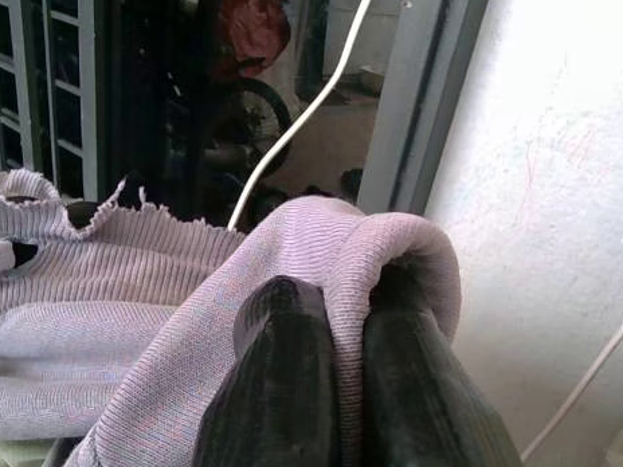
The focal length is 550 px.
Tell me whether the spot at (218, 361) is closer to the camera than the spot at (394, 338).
No
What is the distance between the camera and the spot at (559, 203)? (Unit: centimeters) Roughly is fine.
64
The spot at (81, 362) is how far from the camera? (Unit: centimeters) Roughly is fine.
13
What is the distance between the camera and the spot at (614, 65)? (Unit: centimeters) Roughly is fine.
57
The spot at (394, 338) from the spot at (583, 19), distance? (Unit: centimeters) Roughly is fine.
61
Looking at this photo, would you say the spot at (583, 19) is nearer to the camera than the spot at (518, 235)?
Yes
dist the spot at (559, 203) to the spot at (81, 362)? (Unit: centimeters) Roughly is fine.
61
